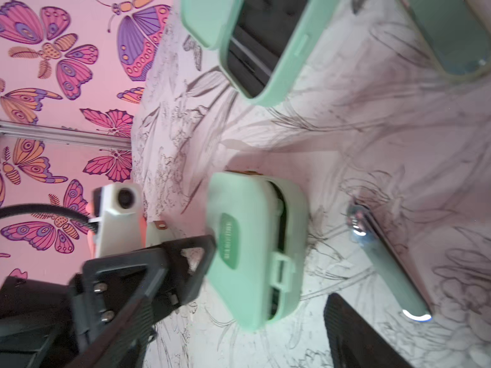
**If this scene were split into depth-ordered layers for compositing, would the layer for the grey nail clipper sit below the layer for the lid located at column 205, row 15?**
no

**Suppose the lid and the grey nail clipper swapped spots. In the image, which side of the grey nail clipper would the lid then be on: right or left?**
right

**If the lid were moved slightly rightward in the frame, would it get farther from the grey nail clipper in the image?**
no

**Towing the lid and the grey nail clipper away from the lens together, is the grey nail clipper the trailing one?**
yes

